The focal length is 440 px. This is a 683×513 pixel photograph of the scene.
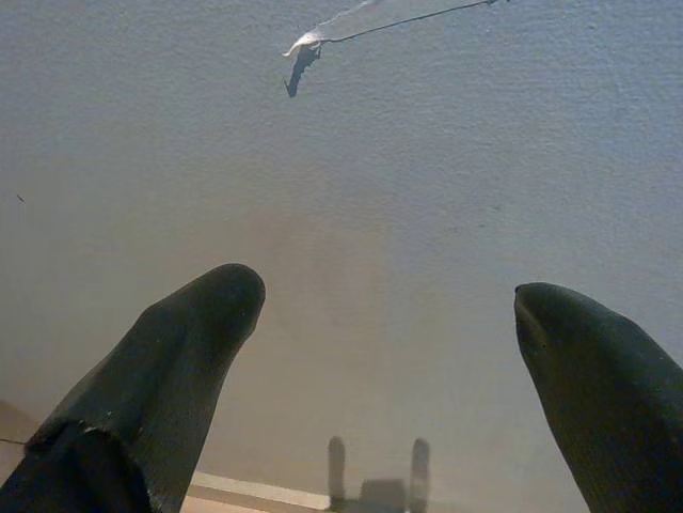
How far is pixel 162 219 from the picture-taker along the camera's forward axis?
0.821 ft

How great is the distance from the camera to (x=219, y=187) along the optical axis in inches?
8.90

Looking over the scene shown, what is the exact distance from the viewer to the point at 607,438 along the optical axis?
0.226 feet

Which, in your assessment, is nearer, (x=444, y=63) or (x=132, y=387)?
(x=132, y=387)

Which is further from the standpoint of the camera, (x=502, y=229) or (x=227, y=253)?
(x=227, y=253)

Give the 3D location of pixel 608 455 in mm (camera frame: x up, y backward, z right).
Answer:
(-32, -68, 42)

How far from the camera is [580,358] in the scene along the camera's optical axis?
7.6 cm

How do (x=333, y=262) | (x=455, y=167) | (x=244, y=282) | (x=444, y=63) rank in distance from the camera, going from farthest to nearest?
1. (x=333, y=262)
2. (x=455, y=167)
3. (x=444, y=63)
4. (x=244, y=282)

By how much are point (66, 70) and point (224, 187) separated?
0.084m

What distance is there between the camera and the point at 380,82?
17.3 cm

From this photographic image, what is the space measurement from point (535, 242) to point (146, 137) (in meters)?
0.196

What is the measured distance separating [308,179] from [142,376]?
6.34 inches

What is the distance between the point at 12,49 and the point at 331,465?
507mm

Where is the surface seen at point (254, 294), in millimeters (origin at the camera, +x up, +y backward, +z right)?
(-9, -99, -21)

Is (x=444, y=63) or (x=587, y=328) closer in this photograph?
(x=587, y=328)

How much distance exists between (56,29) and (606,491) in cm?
23.5

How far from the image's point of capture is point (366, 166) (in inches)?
7.94

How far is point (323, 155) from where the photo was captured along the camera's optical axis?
20.2 centimetres

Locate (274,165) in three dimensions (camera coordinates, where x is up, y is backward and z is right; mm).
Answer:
(43, -210, -35)

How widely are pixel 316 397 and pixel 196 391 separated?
32.6 centimetres

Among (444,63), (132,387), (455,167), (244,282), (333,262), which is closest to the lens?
(132,387)

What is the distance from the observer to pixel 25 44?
0.186 meters

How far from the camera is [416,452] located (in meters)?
0.443
